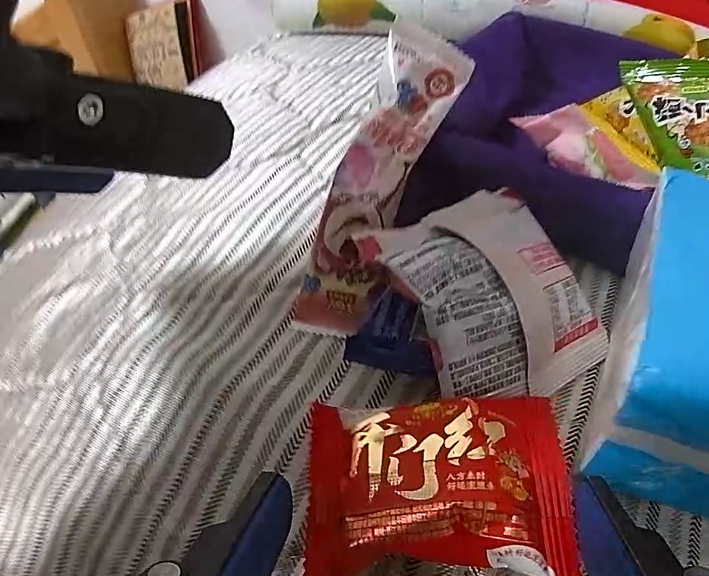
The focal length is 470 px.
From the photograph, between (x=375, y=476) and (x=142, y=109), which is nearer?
(x=142, y=109)

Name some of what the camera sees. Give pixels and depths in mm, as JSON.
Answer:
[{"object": "green triangular packet", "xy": [697, 114], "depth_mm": 152}, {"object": "red candy packet", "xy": [445, 489], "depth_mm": 99}, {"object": "white wrapper", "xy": [491, 297], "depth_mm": 126}]

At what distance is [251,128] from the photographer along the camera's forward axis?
0.952 ft

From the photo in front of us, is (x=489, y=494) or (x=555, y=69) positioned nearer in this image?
(x=489, y=494)

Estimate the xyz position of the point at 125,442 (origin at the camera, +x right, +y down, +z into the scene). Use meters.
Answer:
(-0.087, 0.053, 0.154)

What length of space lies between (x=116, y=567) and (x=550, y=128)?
0.790 ft

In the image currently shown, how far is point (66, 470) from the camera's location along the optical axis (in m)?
0.151

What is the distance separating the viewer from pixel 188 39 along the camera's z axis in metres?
0.655

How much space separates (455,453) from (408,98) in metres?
0.125

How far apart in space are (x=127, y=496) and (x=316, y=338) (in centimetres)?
9.0

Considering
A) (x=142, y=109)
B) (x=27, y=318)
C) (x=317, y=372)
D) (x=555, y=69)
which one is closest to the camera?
(x=142, y=109)

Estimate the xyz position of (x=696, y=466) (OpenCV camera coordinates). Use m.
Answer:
(0.081, 0.041, 0.086)

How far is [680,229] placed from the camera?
0.103 metres

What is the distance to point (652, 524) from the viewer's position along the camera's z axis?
0.343 feet

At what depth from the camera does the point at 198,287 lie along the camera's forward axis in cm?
20.1

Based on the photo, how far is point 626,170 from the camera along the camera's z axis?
0.162 m

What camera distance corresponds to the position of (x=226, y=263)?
20.7 centimetres

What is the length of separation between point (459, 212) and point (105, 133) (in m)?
0.112
